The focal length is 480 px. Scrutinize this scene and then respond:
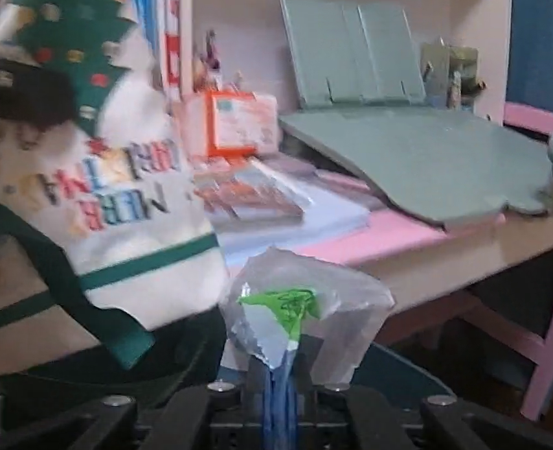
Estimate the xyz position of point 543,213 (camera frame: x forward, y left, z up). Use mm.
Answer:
(551, -341, 19)

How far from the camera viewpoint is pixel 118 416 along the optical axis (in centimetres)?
8.2

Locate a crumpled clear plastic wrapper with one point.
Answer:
[320, 311]

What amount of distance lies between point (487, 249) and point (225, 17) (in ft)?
2.063

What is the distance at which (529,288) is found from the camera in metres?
1.164

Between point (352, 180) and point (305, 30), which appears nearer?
point (352, 180)

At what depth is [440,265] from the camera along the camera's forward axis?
0.527 m

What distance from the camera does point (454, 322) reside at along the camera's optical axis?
1.413 metres

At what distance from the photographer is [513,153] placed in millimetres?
726

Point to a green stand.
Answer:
[351,50]

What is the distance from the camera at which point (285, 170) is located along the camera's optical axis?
66.9cm

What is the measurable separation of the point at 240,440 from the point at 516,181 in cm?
62.4

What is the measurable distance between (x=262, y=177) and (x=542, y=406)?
1.096 m

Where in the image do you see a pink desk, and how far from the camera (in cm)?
[416,233], 48.4 cm

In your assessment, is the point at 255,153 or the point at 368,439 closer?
the point at 368,439

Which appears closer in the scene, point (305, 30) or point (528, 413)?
point (305, 30)

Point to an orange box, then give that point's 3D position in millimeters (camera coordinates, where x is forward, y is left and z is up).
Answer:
(229, 121), at (658, 65, 143)

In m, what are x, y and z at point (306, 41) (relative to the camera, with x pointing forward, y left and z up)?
(0.829, -0.054, 0.332)

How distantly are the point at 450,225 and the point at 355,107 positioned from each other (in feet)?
1.403

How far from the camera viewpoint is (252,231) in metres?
0.441

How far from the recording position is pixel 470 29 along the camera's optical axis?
1109 millimetres
